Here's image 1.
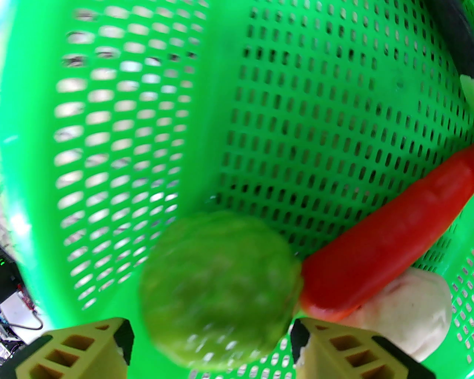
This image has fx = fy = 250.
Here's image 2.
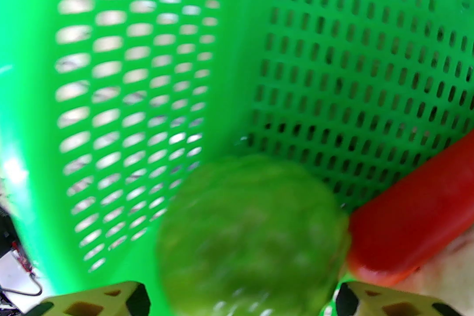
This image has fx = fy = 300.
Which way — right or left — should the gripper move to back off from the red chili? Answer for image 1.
Left
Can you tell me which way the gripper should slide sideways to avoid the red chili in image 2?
Left
